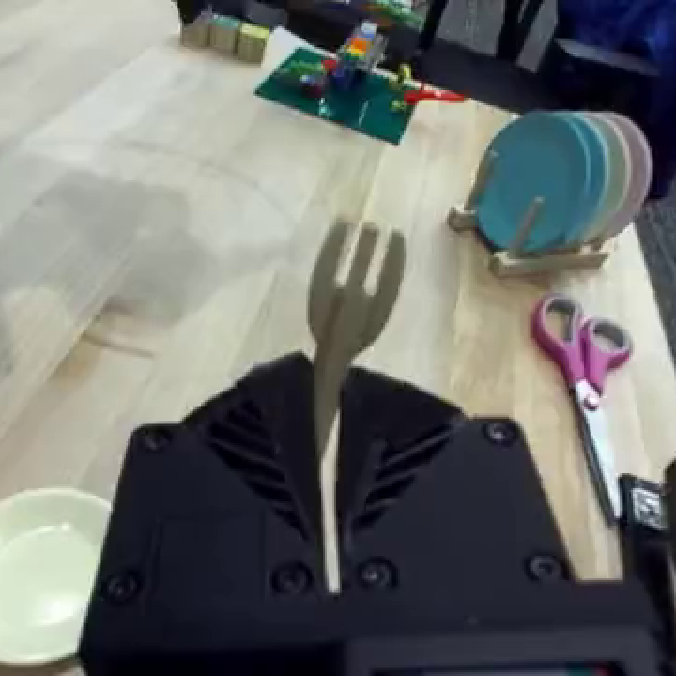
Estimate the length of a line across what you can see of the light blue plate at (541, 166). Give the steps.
Actual span: about 9.3 cm
Edges: (491, 174), (600, 196)
Span in pixels = sqrt((600 - 491)^2 + (196 - 174)^2) = 111 px
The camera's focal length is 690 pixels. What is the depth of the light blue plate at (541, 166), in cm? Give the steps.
Depth = focal length * actual span / span in pixels = 690 * 9.3 / 111 = 57.8 cm
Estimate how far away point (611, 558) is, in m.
0.38
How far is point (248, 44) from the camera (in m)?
0.75
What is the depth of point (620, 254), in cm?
64.6
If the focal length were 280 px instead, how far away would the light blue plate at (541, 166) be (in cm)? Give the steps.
Depth = focal length * actual span / span in pixels = 280 * 9.3 / 111 = 23.5 cm
